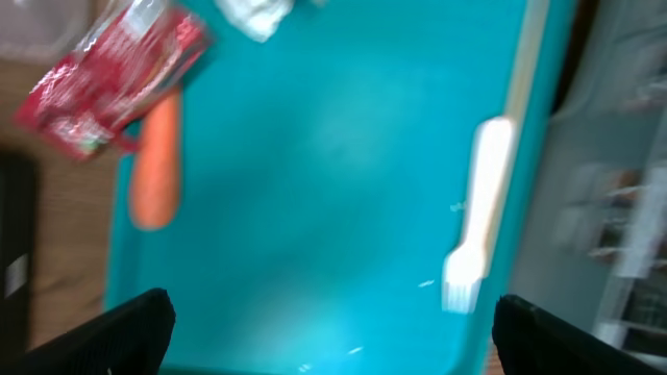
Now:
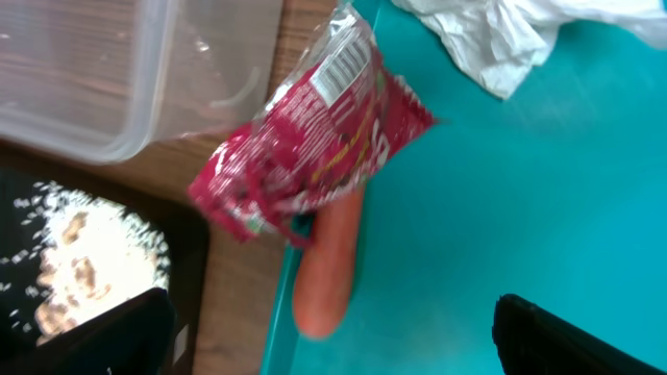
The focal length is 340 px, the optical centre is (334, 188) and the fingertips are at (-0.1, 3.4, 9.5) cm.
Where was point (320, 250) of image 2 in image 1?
[150, 150]
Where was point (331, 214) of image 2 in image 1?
[156, 119]
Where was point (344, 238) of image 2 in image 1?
[169, 138]
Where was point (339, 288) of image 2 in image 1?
[168, 179]
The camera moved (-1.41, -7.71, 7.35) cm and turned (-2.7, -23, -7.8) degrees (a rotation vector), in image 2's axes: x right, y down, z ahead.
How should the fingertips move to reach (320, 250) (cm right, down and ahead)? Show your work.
Match in image 1: (150, 150)
Lens distortion: small
With the camera's turn undone = (150, 150) rotated by (2.7, 23, 7.8) degrees = (308, 126)
Shift in y = 126 - 250 = -124 px
Pixels from centre = 126 - 188 = -62 px
Depth = (focal length * move down - pixels from centre * move ahead) / shift = (340 * (-7.71) - (-62) * 7.35) / (-124) = (-2621.4 - (-455.7)) / (-124) = -2165.7 / (-124) = 17.5 cm
Right of the camera = (x - centre x) * depth / focal length = (320 - 334) * 17.5 / 340 = -0.7 cm
Down from the camera = (y - centre y) * depth / focal length = (250 - 188) * 17.5 / 340 = 3.2 cm
From the fingertips = (right, down, depth) - fingertips = (-0.7, 3.2, 17.5) - (-0.1, 3.4, 9.5) = (-0.6, -0.2, 8.0) cm
If I closed now, would that point be between the fingertips? no
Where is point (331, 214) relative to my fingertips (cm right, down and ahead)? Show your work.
Match in image 1: (156, 119)
Lens distortion: small
With the camera's turn undone = (156, 119) rotated by (2.7, 23, 7.8) degrees = (316, 98)
Shift in y = 98 - 214 = -116 px
Pixels from centre = 98 - 188 = -90 px
Depth = (focal length * move down - pixels from centre * move ahead) / shift = (340 * (-7.71) - (-90) * 7.35) / (-116) = (-2621.4 - (-661.5)) / (-116) = -1959.9 / (-116) = 16.9 cm
Right of the camera = (x - centre x) * depth / focal length = (331 - 334) * 16.9 / 340 = -0.1 cm
Down from the camera = (y - centre y) * depth / focal length = (214 - 188) * 16.9 / 340 = 1.3 cm
From the fingertips = (right, down, depth) - fingertips = (-0.1, 1.3, 16.9) - (-0.1, 3.4, 9.5) = (0.0, -2.1, 7.4) cm
If I closed now, would that point be between the fingertips? no
